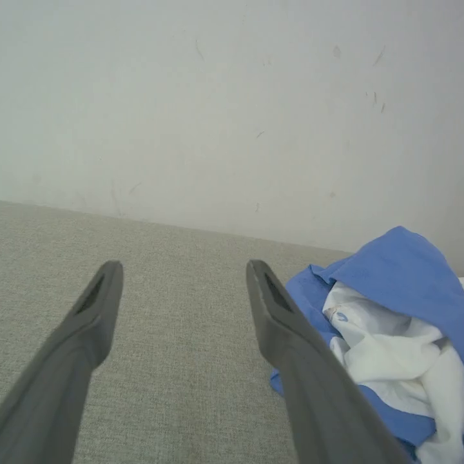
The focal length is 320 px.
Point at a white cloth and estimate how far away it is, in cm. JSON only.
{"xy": [396, 355], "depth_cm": 19.5}
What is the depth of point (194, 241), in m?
0.404
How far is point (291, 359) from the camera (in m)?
0.070
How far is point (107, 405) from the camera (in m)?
0.194
